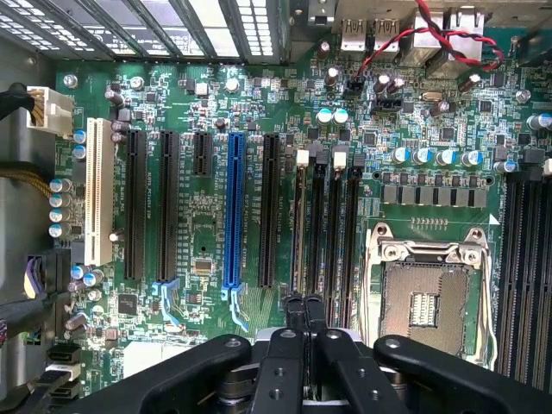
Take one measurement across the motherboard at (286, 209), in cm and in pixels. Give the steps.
Real size ~ 26.8 cm
Opposite edges: (64, 225), (505, 194)
Size in pixels = sqrt((505 - 64)**2 + (225 - 194)**2) = 442 px
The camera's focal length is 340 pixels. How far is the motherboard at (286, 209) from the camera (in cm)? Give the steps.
Distance from the camera = focal length * real size / size in pixels = 340 * 26.8 / 442 = 20.6 cm
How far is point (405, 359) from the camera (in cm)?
9.5
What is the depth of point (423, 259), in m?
0.20
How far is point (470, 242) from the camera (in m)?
0.20
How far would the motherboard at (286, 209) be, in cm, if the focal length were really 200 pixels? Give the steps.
Distance from the camera = focal length * real size / size in pixels = 200 * 26.8 / 442 = 12.1 cm
